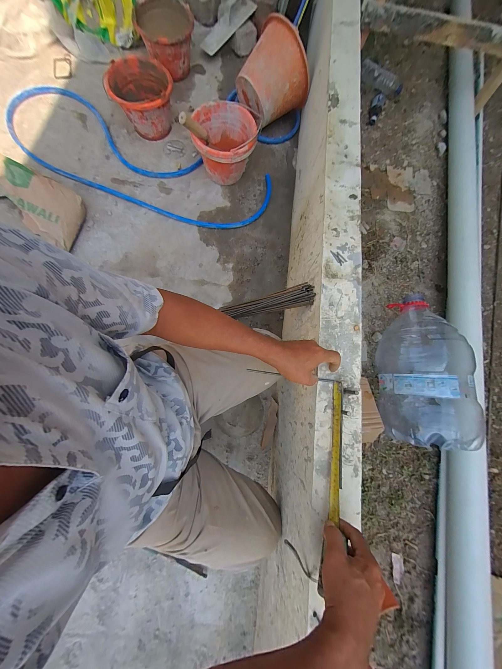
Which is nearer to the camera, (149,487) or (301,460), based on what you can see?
(149,487)

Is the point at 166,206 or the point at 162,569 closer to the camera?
the point at 162,569

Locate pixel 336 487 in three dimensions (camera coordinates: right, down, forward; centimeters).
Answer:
(16.0, 28.6, 40.4)

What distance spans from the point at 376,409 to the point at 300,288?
0.443m

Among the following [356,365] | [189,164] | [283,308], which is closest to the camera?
[356,365]

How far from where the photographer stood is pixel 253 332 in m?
0.399

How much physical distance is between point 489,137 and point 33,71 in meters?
2.163

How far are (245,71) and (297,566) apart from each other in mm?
1547

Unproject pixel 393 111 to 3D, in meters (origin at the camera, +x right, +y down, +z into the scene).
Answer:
(0.668, -1.045, 1.016)

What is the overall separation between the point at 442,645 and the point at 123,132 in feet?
6.962

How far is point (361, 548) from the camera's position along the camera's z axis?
0.334 m

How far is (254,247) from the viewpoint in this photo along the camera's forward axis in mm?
910

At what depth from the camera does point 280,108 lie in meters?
0.901

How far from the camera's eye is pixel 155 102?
0.809 meters

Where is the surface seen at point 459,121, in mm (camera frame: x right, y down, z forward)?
(976, -998, 1013)

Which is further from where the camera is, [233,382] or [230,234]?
[230,234]

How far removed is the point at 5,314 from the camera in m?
0.174

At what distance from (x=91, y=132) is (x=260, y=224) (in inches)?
33.28

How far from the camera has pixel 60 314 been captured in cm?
21.8

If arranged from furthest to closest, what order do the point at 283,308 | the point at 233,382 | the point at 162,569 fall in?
the point at 162,569, the point at 283,308, the point at 233,382

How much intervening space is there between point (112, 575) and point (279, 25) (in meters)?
1.932

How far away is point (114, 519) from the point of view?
11.09 inches

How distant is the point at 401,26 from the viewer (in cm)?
77.4
